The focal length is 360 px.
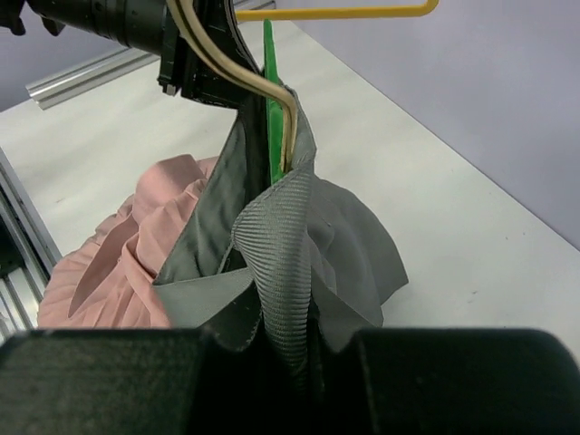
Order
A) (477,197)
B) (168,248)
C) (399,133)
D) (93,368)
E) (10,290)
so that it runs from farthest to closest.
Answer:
(399,133), (477,197), (10,290), (168,248), (93,368)

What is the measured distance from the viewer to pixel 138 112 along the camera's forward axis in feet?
2.449

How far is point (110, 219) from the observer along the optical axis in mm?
502

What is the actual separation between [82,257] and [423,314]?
499mm

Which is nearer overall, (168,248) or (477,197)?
(168,248)

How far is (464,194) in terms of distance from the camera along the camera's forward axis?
2.174 ft

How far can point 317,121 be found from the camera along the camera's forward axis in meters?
0.739

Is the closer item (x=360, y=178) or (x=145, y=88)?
(x=360, y=178)

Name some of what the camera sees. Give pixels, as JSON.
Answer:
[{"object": "green hanger", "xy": [270, 101]}]

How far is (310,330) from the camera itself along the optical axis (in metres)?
0.083

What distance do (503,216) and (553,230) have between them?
89 millimetres

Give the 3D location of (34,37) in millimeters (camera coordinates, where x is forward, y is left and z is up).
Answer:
(701, 517, 367)

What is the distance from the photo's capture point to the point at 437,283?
0.587 meters

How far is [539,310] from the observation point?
0.568 meters

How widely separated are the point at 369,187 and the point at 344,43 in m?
0.346

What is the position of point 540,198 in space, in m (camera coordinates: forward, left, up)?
(0.616, -0.433, 0.039)

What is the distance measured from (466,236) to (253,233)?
607mm

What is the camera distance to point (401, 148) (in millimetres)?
710
